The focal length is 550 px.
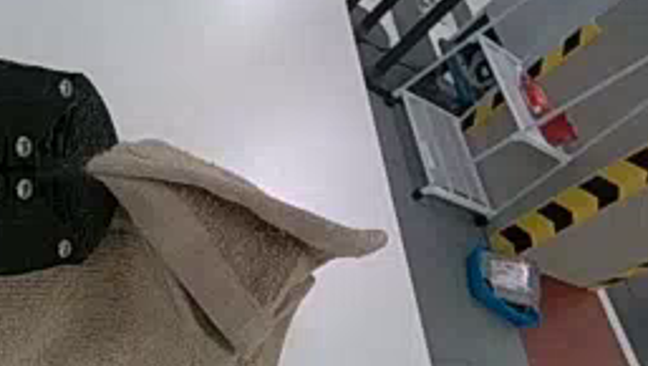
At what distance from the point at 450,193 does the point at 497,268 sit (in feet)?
1.119

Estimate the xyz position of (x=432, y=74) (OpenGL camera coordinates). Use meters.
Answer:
(0.549, 0.556, -2.804)

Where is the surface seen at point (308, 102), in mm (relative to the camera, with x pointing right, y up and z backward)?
(-16, 80, -537)

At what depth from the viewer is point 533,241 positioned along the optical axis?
224.8 cm

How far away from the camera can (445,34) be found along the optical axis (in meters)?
3.279

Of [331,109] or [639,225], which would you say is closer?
[331,109]

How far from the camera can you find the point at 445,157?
2.340 meters

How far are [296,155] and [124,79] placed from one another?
0.157 m

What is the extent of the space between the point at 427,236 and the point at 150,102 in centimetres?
178.1

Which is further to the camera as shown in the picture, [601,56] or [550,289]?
[550,289]

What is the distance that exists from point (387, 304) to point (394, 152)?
1.842 metres

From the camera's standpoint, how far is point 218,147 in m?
0.421

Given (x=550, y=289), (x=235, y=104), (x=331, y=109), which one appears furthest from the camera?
(x=550, y=289)

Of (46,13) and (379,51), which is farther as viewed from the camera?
(379,51)

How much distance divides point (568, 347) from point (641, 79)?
1105 mm

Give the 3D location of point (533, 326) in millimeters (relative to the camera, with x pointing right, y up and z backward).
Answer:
(782, -538, -2099)

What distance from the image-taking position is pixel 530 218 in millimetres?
2234

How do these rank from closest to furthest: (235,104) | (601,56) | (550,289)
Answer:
(235,104) → (601,56) → (550,289)

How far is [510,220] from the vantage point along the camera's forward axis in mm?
2303

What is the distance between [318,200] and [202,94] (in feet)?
0.428

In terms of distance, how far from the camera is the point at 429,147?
2310 mm

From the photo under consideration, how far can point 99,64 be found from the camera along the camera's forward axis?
0.389 m

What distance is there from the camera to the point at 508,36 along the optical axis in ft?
8.405
